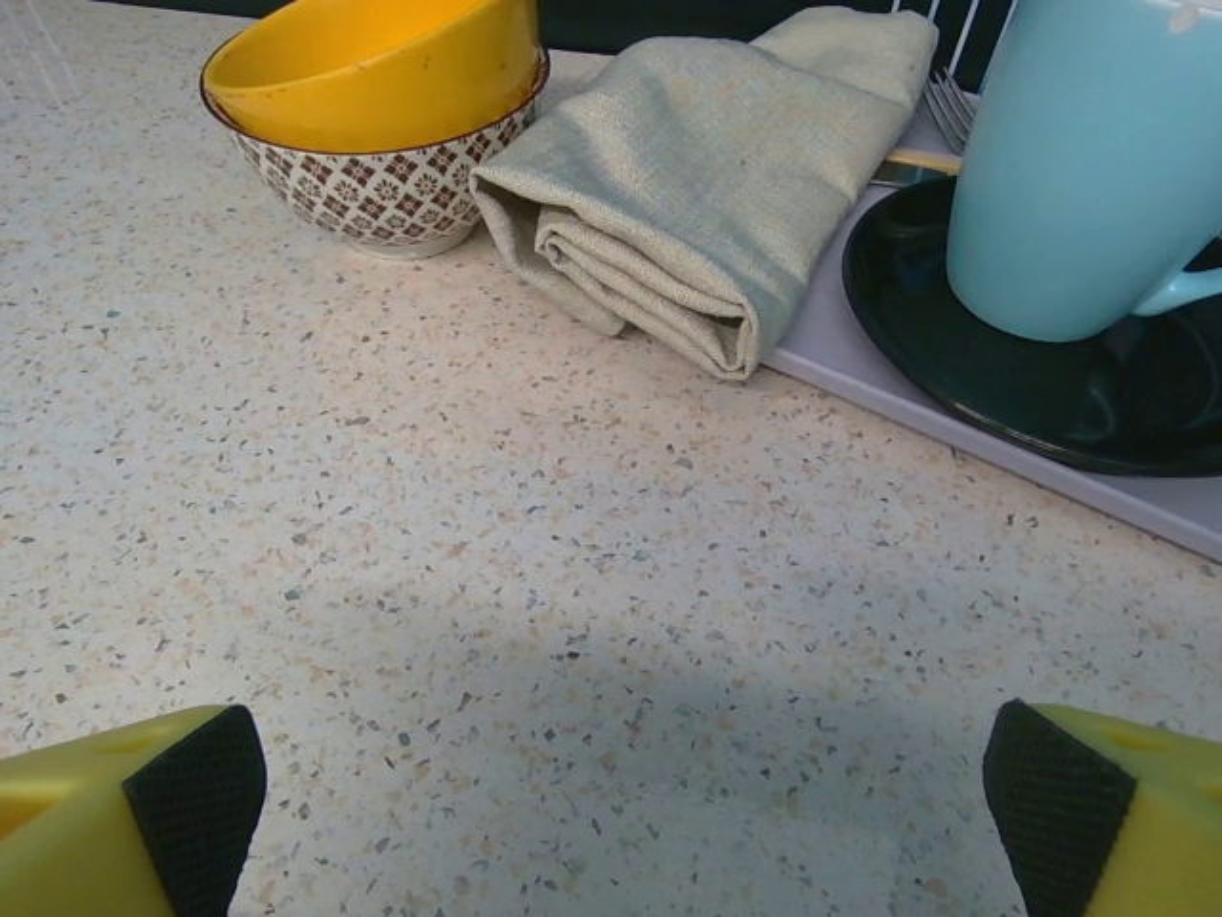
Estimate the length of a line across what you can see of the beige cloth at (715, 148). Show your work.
Physical span: about 10.4 cm
Endpoints: (596, 80), (839, 220)
Span in pixels = sqrt((839 - 596)^2 + (220 - 80)^2) = 280 px
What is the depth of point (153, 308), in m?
0.263
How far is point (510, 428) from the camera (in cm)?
23.1
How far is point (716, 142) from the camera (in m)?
0.277
